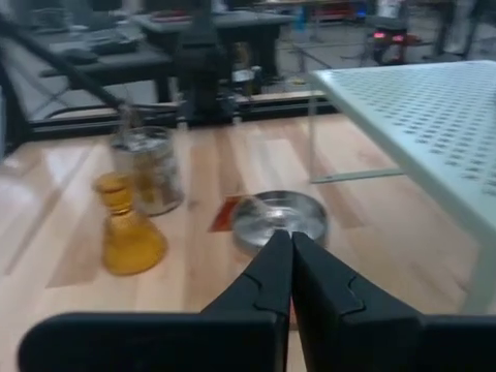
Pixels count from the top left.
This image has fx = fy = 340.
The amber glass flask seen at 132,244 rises 8.9 centimetres from the tabletop.
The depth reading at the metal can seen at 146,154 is 37.9 centimetres.
